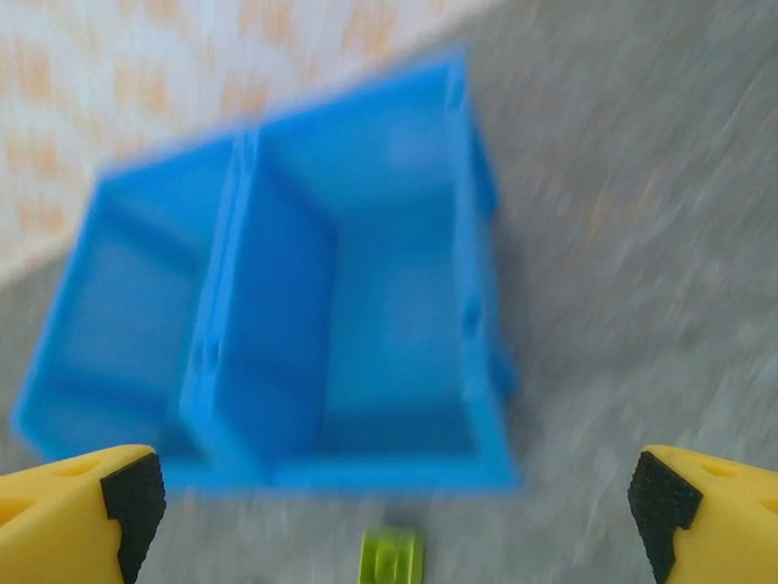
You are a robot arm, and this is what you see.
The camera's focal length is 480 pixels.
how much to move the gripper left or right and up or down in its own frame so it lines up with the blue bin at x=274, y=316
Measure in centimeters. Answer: Left by 7.8 centimeters; down by 7.9 centimeters
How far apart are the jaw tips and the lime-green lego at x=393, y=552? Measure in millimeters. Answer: Roughly 220 millimeters
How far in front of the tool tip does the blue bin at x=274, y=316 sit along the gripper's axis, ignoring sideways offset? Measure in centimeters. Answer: Roughly 20.1 centimeters
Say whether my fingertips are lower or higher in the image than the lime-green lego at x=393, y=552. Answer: Higher
